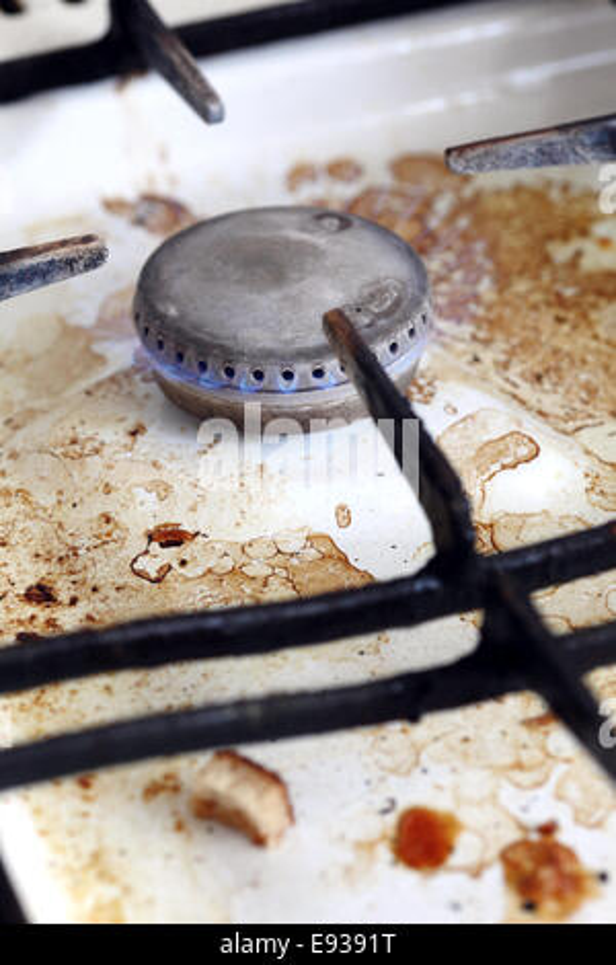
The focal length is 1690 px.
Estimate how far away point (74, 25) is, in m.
0.48
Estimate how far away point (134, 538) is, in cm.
39.1
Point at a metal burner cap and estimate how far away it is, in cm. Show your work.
Position in the image: (278, 309)
Opposite edges: (138, 329), (428, 292)
Size in pixels = sqrt((428 - 138)^2 + (329 - 292)^2) = 292 px
Physical size ≈ 7.0 cm
Distance from the camera = focal length * physical size / size in pixels = 1690 * 7.0 / 292 = 40.5 cm
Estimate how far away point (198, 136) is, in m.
0.51
